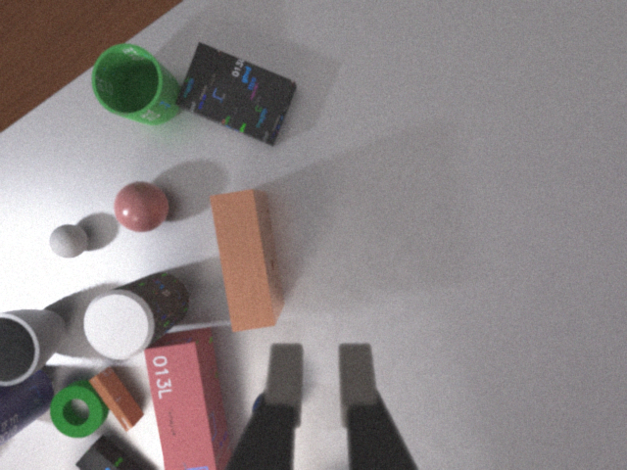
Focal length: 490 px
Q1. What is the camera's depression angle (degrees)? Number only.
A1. 86

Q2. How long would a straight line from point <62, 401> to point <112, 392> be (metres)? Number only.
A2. 0.066

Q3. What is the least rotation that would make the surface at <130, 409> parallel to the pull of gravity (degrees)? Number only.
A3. 0

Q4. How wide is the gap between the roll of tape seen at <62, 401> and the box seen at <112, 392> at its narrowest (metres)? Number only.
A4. 0.013

